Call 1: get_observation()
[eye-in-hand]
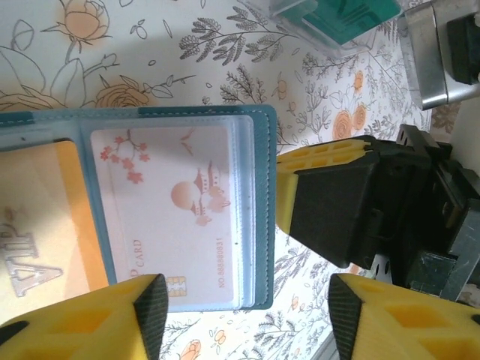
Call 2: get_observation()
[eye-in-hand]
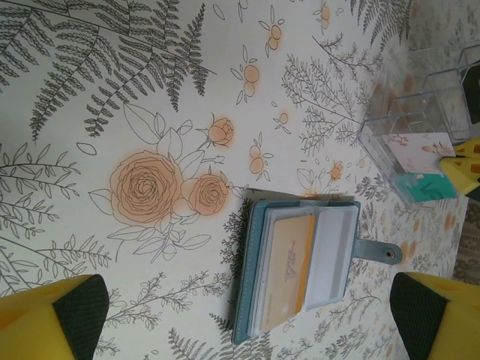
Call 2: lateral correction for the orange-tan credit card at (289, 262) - right
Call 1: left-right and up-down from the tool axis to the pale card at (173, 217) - left 1.2 inches, up 0.1 inches
